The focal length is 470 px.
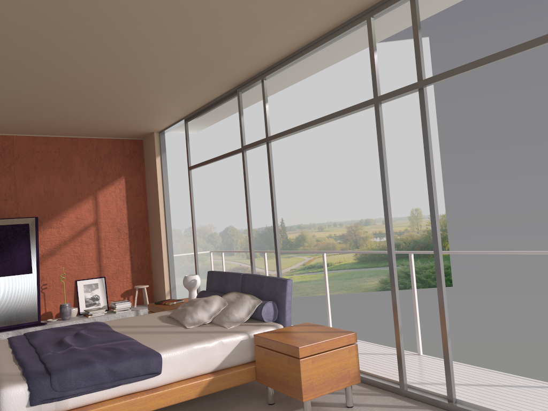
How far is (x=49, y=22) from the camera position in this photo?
146 inches

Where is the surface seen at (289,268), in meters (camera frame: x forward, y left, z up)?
(24.52, -0.82, -3.25)

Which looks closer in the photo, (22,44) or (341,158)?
(22,44)

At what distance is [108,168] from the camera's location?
805 centimetres

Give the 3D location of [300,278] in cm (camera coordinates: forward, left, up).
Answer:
(2446, -137, -374)

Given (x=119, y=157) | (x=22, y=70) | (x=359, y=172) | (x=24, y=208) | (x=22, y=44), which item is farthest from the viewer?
(x=359, y=172)

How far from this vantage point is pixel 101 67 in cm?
476

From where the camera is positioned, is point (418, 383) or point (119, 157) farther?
point (119, 157)

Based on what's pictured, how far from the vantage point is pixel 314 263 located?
24406mm

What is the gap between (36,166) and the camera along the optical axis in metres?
7.43

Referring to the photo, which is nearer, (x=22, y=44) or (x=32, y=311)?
(x=22, y=44)

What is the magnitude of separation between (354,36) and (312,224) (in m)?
20.2

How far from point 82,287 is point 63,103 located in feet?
10.4

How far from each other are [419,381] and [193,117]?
4.72 m

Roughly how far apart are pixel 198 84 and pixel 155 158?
106 inches

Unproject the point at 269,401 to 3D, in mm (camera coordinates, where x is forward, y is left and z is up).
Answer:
(3835, 32, -1581)

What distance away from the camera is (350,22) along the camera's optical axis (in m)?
4.09

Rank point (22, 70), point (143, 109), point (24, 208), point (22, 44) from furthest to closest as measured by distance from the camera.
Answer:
point (24, 208) > point (143, 109) > point (22, 70) > point (22, 44)

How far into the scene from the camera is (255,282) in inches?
188

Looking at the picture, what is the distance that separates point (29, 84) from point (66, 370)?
3.30 meters

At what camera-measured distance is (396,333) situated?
3.82 m

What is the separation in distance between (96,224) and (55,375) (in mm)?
5021

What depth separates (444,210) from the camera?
23.8m
